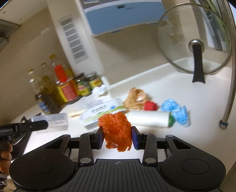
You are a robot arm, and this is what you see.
1. Please report the distance between the lens and the white roll near (149, 118).
26.8 cm.
2. What's the camera's distance to pixel (94, 84)?
Its depth is about 57.1 cm.
3. Given pixel (26, 113) and pixel (73, 187), return the one farther from the camera.
Probably pixel (26, 113).
4. Give me the depth of pixel (95, 145).
That's 9.2 cm.
5. Estimate the real-world distance between pixel (72, 116) and the white roll near (149, 118).
Somewhere around 33.6 cm.
6. Estimate the real-world distance between pixel (54, 89) and pixel (73, 187).
60.2 cm or so.
7. Report the depth value at pixel (108, 9).
24.5 cm from the camera.
